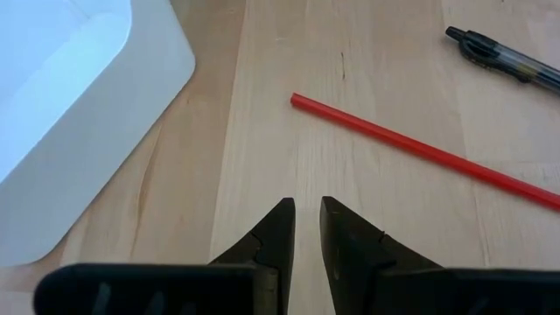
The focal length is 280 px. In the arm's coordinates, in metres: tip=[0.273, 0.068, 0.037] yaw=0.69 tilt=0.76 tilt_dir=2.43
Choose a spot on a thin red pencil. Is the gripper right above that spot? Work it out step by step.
Thin red pencil: at (512, 185)
Going straight down, the gripper lands at: (316, 230)
Offset right in the picture ≈ 0.101 m
Offset up in the picture ≈ 0.019 m
Picture right, in the arm's axes = (cos(yaw), sin(yaw)) = (cos(0.69), sin(0.69)) = (0.771, 0.637)
Picture up, in the arm's axes = (-sin(yaw), cos(yaw)) = (-0.637, 0.771)
Move = offset right · picture right + offset up · picture up = 0.101 · (0.771, 0.637) + 0.019 · (-0.637, 0.771) = (0.066, 0.079) m
New position = tip + move = (0.273, 0.068) + (0.066, 0.079) = (0.339, 0.147) m
Distance to move = √(0.066² + 0.079²) = 0.103 m
Lined up (within 0.02 m)? 0.103 ≥ 0.02, so no
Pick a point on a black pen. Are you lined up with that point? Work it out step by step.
Black pen: at (483, 51)
Going straight down, the gripper lands at: (316, 230)
Offset right in the picture ≈ 0.104 m
Offset up in the picture ≈ 0.099 m
Picture right, in the arm's axes = (cos(yaw), sin(yaw)) = (cos(0.69), sin(0.69)) = (0.771, 0.637)
Picture up, in the arm's axes = (-sin(yaw), cos(yaw)) = (-0.637, 0.771)
Move = offset right · picture right + offset up · picture up = 0.104 · (0.771, 0.637) + 0.099 · (-0.637, 0.771) = (0.017, 0.143) m
New position = tip + move = (0.273, 0.068) + (0.017, 0.143) = (0.290, 0.211) m
Distance to move = √(0.017² + 0.143²) = 0.144 m
Lined up (within 0.02 m)? 0.144 ≥ 0.02, so no
